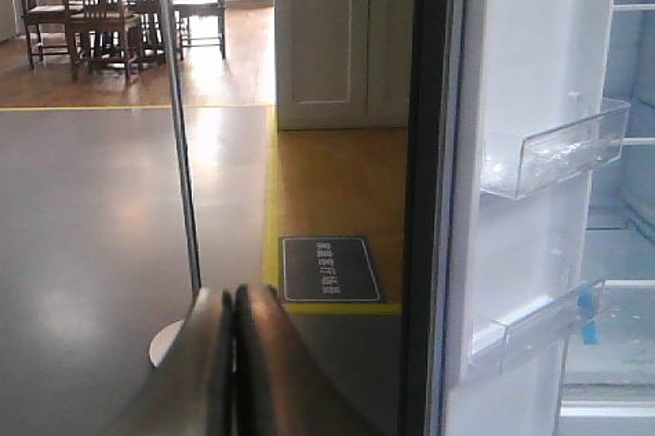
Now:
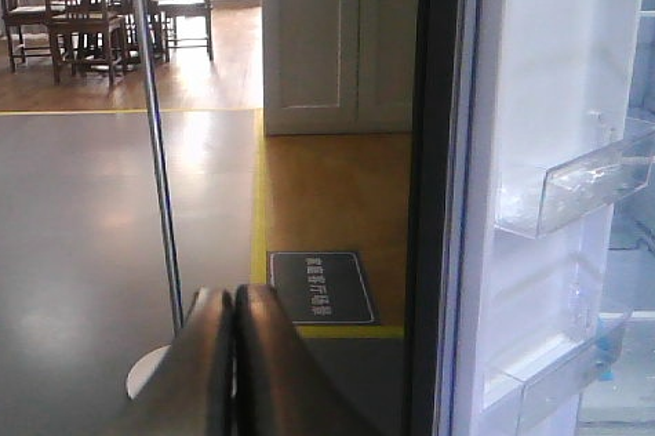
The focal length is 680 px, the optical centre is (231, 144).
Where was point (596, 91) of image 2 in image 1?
[575, 75]
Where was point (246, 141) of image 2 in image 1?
[258, 135]
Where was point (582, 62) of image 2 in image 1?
[562, 49]
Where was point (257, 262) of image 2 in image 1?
[269, 246]
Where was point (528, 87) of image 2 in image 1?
[512, 69]
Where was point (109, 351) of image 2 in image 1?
[131, 324]
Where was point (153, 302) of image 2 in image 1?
[171, 282]
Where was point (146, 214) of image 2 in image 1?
[163, 202]
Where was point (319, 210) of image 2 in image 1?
[328, 199]
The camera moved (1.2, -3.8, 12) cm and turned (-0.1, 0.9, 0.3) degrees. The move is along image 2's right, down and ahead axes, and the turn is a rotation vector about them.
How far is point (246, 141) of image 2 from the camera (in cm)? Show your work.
In image 1: (258, 135)
Lens distortion: small
Without the rotation = (258, 135) rotated by (0.1, -0.9, -0.3) degrees = (247, 134)
Disparity in y = 134 − 141 = -7 px, too small to triangulate
Depth by eye ≈ 356.7 cm
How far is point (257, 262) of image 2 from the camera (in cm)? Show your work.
In image 1: (269, 246)
Lens distortion: small
Without the rotation = (269, 246) rotated by (0.1, -0.9, -0.3) degrees = (259, 245)
Disparity in y = 245 − 262 = -17 px
Pixels from centre = 245 − 144 = 101 px
Depth = (focal length × move down − pixels from centre × move ahead) / disparity = (680 × (-3.8) − 101 × 12) / (-17) = (-2584 − 1212) / (-17) = -3796 / (-17) = 223.3 cm
